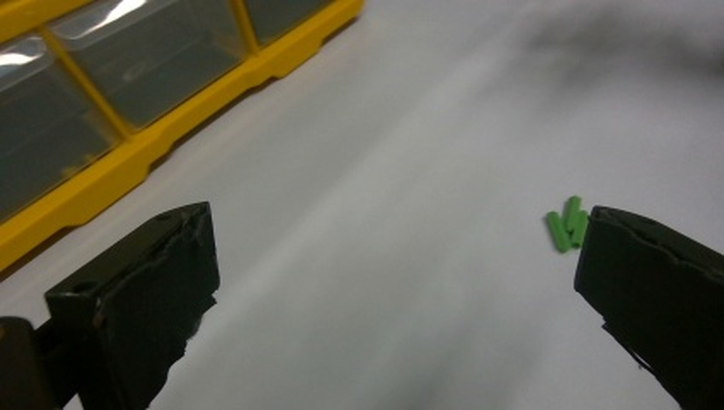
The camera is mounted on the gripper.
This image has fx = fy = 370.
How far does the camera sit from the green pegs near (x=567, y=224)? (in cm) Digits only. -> 21.7
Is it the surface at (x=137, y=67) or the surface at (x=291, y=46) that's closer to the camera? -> surface at (x=137, y=67)
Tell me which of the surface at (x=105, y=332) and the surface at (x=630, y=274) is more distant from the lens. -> surface at (x=630, y=274)
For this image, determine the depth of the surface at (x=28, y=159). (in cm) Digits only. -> 22.1
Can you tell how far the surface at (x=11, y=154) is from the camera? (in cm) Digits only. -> 21.3
